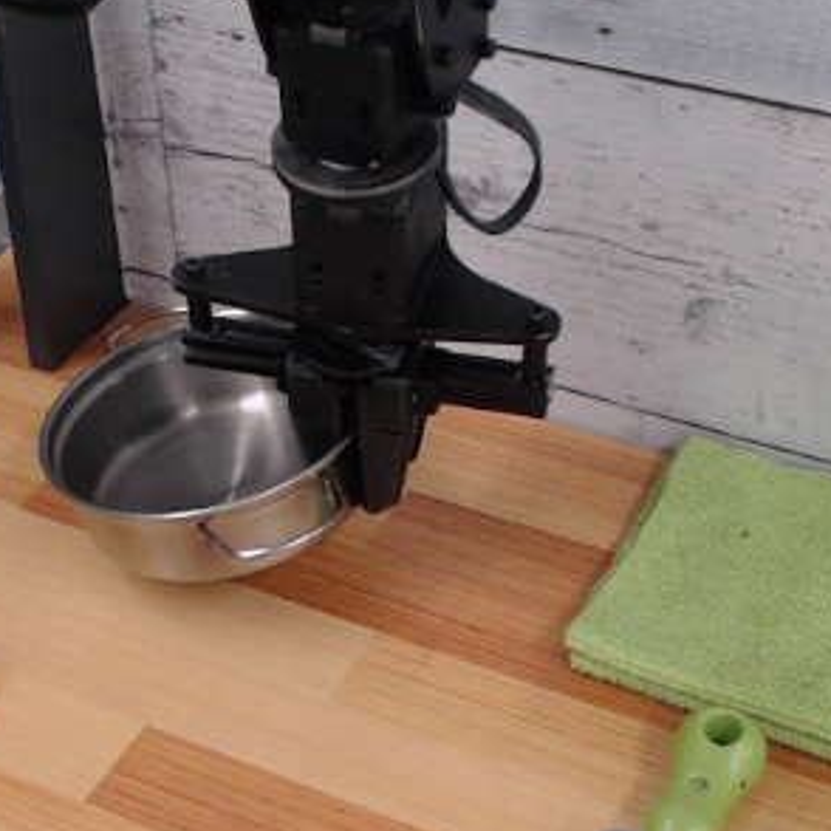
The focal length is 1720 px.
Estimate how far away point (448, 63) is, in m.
0.386
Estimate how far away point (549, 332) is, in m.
0.431
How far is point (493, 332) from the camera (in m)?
0.431
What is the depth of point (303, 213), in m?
0.414
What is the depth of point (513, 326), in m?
0.432
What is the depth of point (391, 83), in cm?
38.0
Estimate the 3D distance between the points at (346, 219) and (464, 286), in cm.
4.4
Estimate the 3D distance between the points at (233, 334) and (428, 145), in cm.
8.2
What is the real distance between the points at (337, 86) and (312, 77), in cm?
0.6
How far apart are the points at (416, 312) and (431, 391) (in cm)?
2.5
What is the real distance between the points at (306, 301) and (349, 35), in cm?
7.6
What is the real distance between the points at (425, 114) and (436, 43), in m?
0.022
